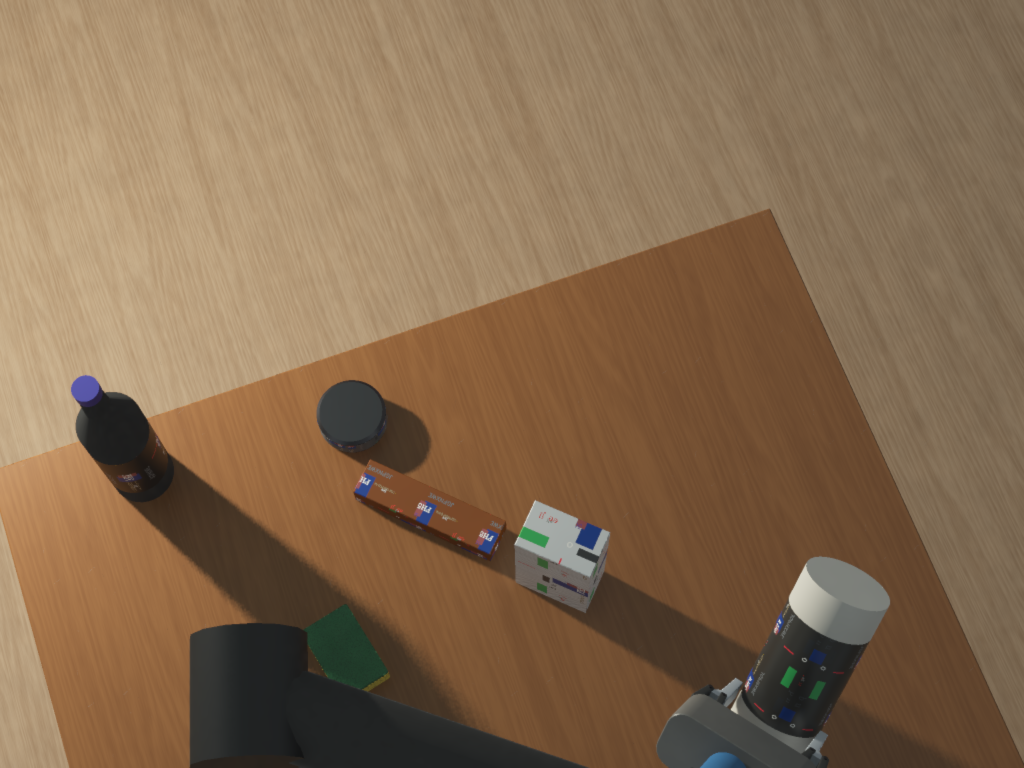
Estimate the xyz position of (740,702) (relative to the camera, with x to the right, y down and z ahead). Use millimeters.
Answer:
(227, 317, 1755)

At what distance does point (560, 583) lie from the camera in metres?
2.015

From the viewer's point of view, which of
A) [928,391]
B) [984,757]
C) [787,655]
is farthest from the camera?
[928,391]

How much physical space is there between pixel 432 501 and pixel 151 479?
334 mm

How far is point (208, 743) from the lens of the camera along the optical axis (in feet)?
4.761

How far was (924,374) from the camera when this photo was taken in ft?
10.500

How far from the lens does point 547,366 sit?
2203 millimetres

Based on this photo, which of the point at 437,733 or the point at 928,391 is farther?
the point at 928,391

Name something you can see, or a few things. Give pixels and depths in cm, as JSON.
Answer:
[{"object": "box", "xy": [560, 556], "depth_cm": 193.9}, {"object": "can", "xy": [352, 416], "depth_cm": 214.6}]

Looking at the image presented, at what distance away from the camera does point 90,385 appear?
1.879 m

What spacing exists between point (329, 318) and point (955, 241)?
1.174 metres

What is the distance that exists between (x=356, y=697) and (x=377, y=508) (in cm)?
66.0

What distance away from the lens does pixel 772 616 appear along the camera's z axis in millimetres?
2091

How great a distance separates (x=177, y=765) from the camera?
2038 mm

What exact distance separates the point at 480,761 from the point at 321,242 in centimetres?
195.3

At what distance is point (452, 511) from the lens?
210.4 centimetres

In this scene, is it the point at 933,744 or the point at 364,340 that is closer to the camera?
the point at 933,744

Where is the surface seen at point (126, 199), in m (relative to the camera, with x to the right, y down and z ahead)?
(-0.730, -0.349, 3.337)
